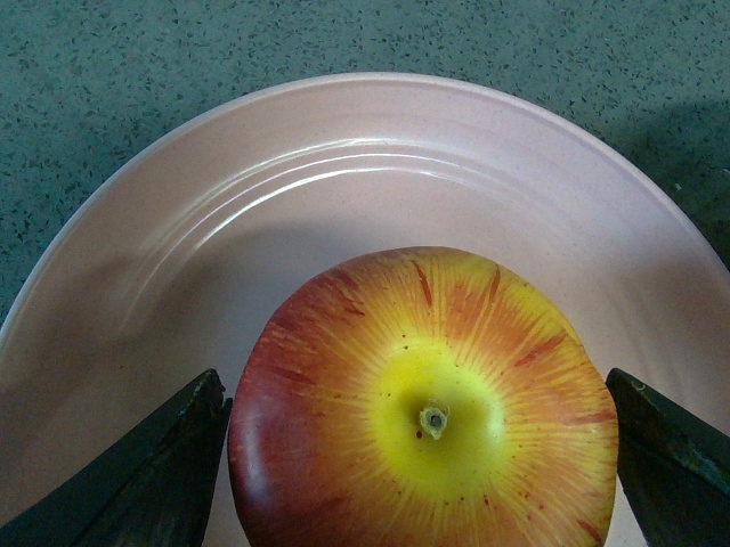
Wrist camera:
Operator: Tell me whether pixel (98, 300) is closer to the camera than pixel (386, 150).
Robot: Yes
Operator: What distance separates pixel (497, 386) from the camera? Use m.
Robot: 0.07 m
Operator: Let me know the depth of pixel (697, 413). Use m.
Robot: 0.13 m
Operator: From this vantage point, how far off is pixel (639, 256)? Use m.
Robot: 0.14 m
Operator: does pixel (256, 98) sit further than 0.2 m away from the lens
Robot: No
